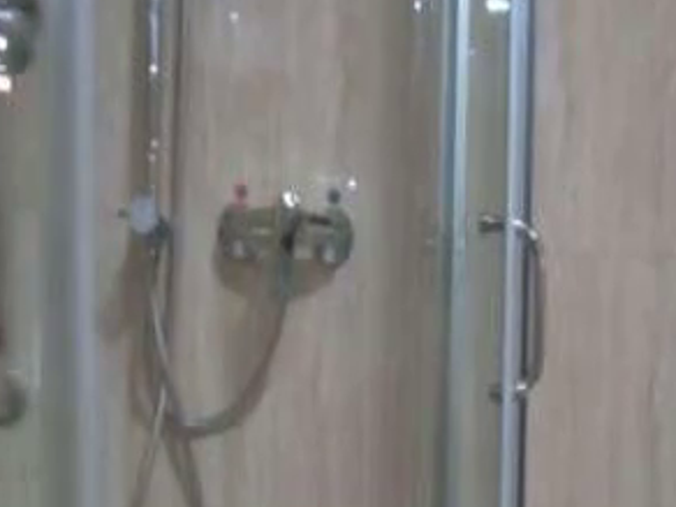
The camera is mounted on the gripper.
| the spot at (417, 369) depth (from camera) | 4.0 feet |
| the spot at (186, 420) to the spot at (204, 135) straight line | 1.1 feet |
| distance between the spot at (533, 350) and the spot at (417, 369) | 1.3 feet |
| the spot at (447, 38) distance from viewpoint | 4.1 feet |
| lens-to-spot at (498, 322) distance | 2.7 feet |
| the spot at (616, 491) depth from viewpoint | 4.1 feet |
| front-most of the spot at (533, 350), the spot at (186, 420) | The spot at (533, 350) |
